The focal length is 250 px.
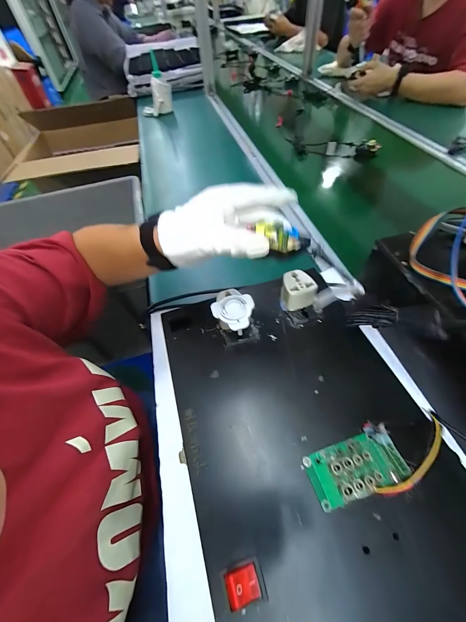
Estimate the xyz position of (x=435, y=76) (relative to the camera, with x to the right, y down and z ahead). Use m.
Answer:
(0.637, -0.736, 0.800)

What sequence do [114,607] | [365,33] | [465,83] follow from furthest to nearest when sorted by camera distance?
[365,33], [465,83], [114,607]

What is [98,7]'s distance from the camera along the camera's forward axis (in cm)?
144.4

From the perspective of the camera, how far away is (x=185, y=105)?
112.2 cm

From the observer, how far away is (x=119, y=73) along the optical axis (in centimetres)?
161.8

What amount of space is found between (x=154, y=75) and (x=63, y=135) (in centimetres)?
80.6

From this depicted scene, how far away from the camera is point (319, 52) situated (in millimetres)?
1495

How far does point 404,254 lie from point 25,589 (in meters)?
0.426

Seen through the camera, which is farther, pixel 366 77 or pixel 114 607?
pixel 366 77

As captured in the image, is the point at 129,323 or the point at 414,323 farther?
the point at 129,323

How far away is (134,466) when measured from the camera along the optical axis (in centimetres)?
27.4

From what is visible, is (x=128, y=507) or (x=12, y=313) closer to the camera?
(x=12, y=313)

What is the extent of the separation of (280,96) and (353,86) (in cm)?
32.7

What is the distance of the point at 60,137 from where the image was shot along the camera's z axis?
4.683ft

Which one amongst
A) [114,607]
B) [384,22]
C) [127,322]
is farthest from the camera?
[384,22]

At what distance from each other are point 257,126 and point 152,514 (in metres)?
1.586

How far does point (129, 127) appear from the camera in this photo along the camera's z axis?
4.572 feet

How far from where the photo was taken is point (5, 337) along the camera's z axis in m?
0.212

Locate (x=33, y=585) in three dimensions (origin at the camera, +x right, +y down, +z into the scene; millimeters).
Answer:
(-123, 169, 157)

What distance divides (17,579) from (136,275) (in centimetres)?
27.2

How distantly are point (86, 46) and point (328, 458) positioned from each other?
252.0 centimetres

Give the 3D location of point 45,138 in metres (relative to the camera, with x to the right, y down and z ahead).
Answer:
(-1.031, -0.949, 1.402)

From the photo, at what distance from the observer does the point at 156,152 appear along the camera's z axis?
1012 millimetres
